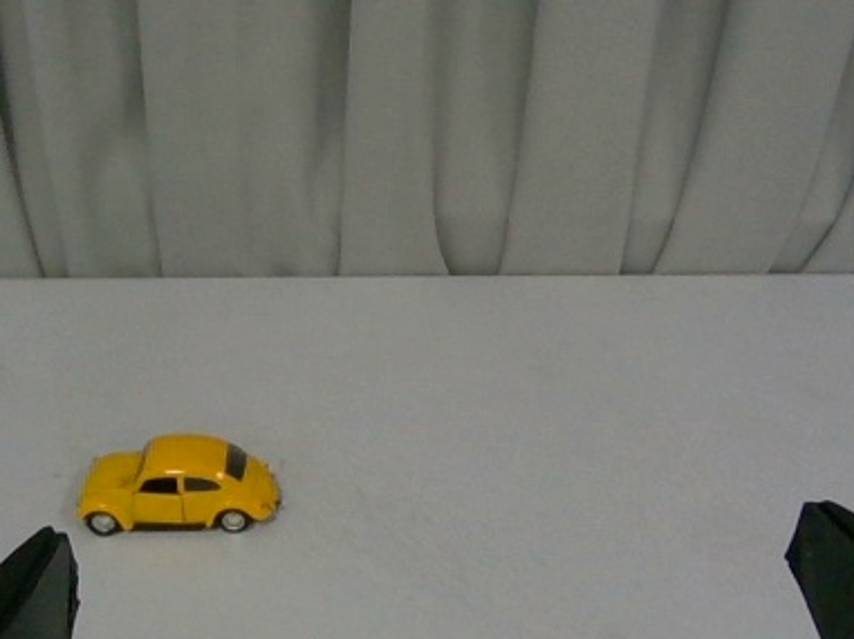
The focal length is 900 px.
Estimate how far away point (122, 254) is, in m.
0.662
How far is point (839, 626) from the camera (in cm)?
9.1
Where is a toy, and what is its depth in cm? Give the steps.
Position in the image: (191, 480)
Opposite edges: (83, 486), (276, 482)
Apparent size = sqrt((276 - 83)**2 + (486 - 482)**2) = 193 px
True size ~ 9.3 cm
Depth = focal length * true size / apparent size = 900 * 9.3 / 193 = 43.4 cm
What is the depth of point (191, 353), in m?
0.584
